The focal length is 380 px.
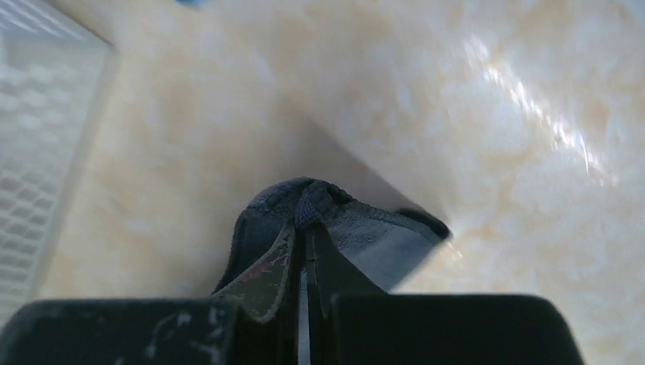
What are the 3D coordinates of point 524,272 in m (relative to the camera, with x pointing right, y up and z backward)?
(0.119, -0.053, -0.224)

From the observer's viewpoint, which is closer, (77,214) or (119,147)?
(119,147)

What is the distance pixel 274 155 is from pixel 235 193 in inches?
1.53

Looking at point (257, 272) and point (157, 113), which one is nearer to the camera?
point (257, 272)

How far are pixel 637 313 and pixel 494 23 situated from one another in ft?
0.60

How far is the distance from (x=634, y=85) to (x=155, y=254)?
1.023 ft

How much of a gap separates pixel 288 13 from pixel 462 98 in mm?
107

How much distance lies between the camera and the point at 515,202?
214mm

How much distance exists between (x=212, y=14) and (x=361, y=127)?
11.1cm

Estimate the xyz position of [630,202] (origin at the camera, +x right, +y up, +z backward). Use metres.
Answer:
(0.163, -0.011, -0.200)

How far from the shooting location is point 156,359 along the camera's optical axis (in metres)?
0.03

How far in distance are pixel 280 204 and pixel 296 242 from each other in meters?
0.04

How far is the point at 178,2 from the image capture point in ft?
0.73

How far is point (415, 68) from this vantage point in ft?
0.67

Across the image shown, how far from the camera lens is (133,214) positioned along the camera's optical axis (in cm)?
27.5

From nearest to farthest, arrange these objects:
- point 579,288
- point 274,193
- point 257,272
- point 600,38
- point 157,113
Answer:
1. point 257,272
2. point 274,193
3. point 600,38
4. point 579,288
5. point 157,113

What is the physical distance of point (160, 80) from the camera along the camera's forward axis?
239 millimetres

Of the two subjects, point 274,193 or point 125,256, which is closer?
point 274,193

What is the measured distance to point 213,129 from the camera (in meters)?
0.24

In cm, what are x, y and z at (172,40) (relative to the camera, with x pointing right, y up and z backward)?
(-9.3, 8.8, -22.9)

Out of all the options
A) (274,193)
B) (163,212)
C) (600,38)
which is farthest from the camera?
(163,212)

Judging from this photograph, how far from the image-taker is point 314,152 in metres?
0.23

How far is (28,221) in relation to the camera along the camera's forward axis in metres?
0.26
